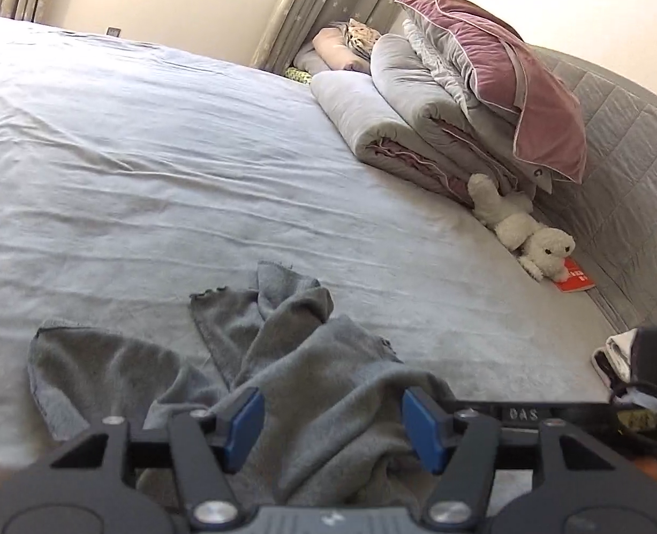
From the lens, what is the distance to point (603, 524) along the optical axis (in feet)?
0.148

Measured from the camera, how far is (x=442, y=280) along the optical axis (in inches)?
24.43

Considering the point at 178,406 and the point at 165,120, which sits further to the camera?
the point at 165,120

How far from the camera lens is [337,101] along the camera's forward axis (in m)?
1.091

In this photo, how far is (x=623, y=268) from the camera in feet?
2.915

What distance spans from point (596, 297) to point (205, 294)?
0.988m

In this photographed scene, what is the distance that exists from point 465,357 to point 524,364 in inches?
5.07

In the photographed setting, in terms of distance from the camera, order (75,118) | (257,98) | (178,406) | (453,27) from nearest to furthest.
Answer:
(178,406)
(75,118)
(453,27)
(257,98)

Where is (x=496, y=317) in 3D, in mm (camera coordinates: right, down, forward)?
(273, 78, 608)

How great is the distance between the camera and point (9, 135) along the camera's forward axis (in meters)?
0.427

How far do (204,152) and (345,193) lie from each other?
26.1cm

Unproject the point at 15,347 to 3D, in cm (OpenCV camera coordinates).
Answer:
(-23.4, 5.4, 22.7)

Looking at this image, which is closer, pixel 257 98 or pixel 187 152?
pixel 187 152

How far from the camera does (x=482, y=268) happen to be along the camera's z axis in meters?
0.739

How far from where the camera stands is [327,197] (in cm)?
67.4

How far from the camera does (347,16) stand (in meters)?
2.237

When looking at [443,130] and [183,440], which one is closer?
[183,440]

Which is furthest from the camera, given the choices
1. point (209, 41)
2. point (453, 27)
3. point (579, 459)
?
point (209, 41)

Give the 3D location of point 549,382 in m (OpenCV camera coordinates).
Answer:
(0.331, 0.166, 0.515)

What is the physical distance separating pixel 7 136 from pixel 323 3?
7.332ft

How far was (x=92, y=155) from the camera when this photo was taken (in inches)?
18.73

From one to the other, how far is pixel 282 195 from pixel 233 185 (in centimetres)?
8.0

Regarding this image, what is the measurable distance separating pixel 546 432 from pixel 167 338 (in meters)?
0.296
